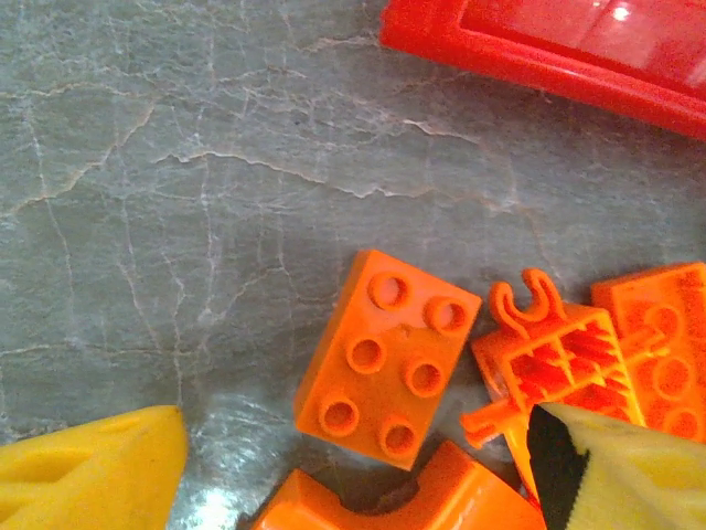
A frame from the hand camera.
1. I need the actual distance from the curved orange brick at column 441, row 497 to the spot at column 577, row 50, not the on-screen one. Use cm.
12
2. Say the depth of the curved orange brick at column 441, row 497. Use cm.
11
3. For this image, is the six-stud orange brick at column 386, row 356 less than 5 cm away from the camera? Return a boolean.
False
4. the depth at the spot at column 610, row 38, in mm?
96
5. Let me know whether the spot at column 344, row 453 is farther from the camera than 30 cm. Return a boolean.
False
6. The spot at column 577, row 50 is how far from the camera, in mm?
98
